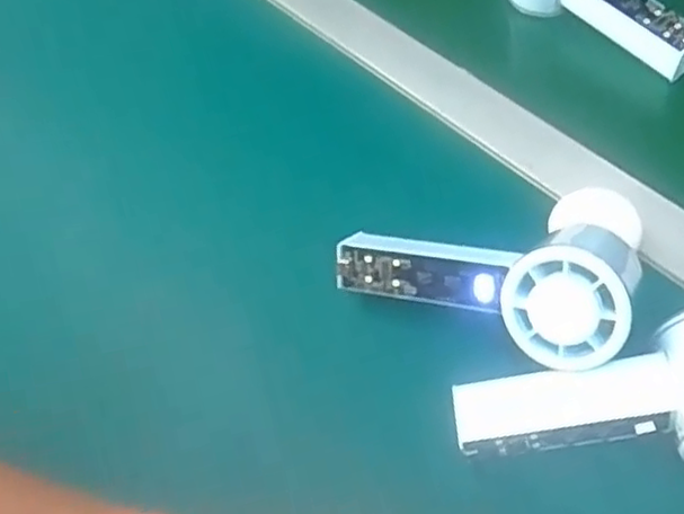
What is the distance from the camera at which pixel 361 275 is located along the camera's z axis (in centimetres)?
41.0

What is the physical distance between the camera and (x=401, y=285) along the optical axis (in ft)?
1.32

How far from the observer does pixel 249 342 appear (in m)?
1.04

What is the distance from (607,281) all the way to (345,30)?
34.7 centimetres

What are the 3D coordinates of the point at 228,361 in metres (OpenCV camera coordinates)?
(-0.151, 0.138, 1.071)

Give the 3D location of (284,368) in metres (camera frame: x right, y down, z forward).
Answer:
(-0.073, 0.144, 1.045)

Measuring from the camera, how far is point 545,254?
0.34m

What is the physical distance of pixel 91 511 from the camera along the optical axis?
341 mm

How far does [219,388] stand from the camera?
1.09 meters

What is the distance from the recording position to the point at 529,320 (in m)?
0.36

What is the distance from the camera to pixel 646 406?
336mm

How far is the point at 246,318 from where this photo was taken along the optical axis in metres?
1.03

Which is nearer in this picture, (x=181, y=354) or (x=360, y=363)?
(x=360, y=363)

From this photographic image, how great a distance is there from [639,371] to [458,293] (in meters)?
0.09

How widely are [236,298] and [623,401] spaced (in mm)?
739

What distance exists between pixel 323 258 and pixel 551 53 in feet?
1.39

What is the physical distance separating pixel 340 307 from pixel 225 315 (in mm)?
186

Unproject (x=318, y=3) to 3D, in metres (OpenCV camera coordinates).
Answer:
(-0.018, -0.207, 0.610)
